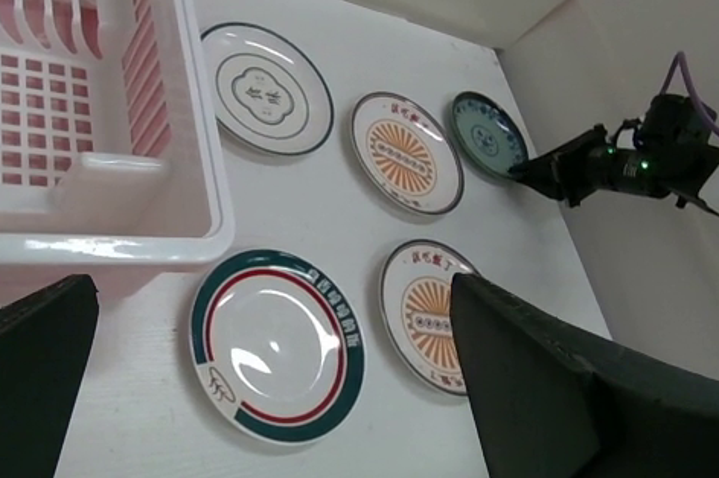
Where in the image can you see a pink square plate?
Not found.

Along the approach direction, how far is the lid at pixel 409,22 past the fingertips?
No lid in view.

